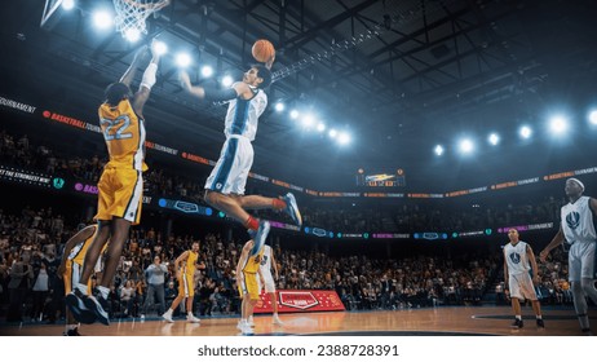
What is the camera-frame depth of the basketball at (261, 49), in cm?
412.9
